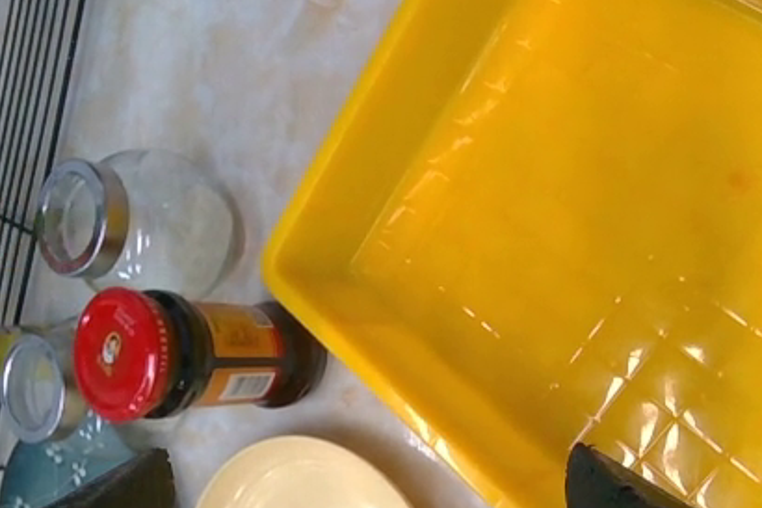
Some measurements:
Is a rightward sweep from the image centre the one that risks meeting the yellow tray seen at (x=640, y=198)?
Yes
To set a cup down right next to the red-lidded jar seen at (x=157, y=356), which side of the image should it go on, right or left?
Left
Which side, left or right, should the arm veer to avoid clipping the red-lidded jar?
Right
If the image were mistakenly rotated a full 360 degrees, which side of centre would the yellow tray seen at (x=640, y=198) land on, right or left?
Right
